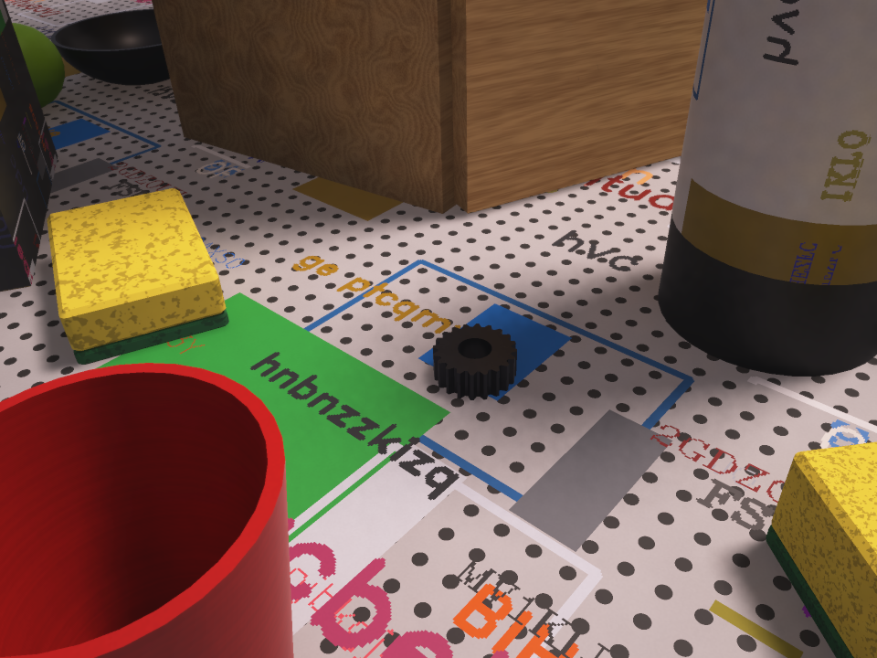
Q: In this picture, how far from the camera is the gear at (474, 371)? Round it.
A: 27 cm
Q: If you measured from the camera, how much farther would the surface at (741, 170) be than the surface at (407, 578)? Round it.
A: 4 cm
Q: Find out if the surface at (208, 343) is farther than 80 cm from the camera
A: no
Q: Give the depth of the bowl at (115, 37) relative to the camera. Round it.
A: 61 cm
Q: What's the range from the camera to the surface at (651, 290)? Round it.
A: 33 cm
